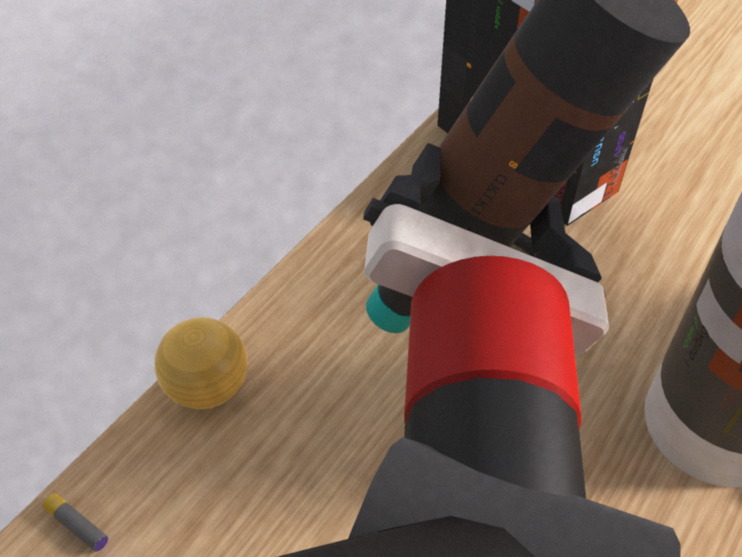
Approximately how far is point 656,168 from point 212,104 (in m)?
1.411

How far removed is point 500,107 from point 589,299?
94mm

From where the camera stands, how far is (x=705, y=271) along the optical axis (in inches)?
17.28

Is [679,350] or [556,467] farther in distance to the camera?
[679,350]

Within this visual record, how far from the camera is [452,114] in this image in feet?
2.226

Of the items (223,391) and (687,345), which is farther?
(223,391)

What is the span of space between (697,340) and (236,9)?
6.319 feet

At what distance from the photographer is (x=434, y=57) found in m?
2.020

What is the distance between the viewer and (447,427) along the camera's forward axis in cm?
29.4

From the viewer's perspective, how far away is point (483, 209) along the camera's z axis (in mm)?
399

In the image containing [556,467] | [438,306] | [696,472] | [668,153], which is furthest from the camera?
[668,153]

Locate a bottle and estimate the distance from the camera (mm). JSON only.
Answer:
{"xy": [542, 117], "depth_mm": 359}

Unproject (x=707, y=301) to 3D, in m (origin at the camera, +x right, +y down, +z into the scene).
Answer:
(0.171, 0.012, 0.428)

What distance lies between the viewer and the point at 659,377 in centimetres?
50.3

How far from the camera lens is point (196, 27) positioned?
2.105 meters

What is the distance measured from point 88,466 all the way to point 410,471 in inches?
12.12

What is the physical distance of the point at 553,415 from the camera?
0.977ft

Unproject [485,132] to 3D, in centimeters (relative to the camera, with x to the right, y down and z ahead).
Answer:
(5.1, -6.6, 38.0)
